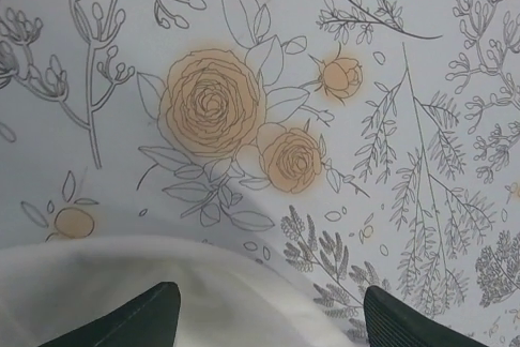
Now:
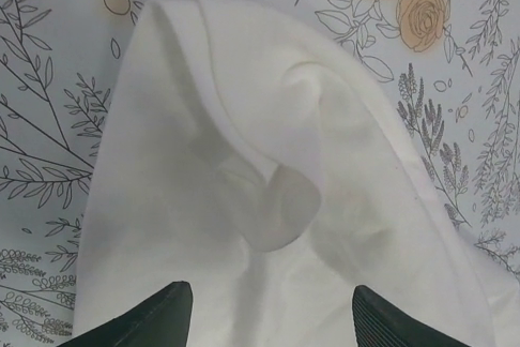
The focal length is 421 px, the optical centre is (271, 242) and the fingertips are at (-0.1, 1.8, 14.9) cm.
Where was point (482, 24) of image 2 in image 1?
[368, 148]
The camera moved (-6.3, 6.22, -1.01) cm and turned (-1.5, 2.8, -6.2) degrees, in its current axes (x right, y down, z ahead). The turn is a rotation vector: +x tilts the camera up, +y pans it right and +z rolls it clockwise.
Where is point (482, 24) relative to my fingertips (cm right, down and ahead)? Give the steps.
Match in image 1: (368, 148)
Lens distortion: small
With the camera's turn undone = (368, 148) rotated by (1.5, -2.8, 6.2) degrees = (357, 147)
Parallax in x = 357 - 482 = -125 px
Pixels from centre = 357 - 271 = 86 px
Depth = (focal length * move right - pixels from centre * move ahead) / parallax = (421 * (-6.3) - 86 * (-1.01)) / (-125) = (-2652.3 - (-86.86)) / (-125) = -2565.44 / (-125) = 20.5 cm
Right of the camera: about 10.4 cm
Down from the camera: about -10.8 cm
From the fingertips = (right, down, depth) - fingertips = (10.4, -10.8, 20.5) - (-0.1, 1.8, 14.9) = (10.5, -12.6, 5.6) cm
Is that point where the fingertips would close? no
